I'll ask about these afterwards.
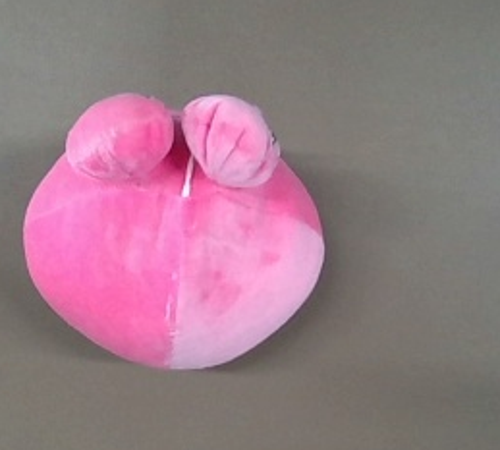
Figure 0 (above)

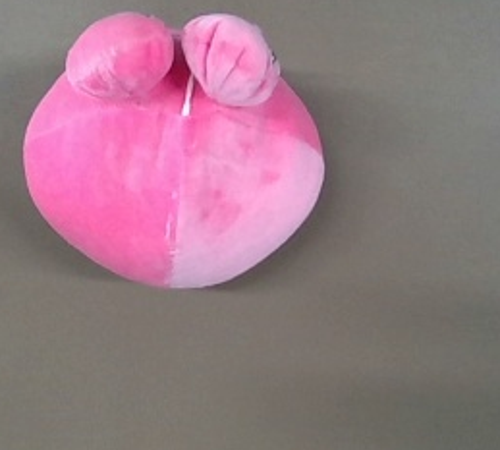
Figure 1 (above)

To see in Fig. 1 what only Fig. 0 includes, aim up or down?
Up
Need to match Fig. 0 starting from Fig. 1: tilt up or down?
Up
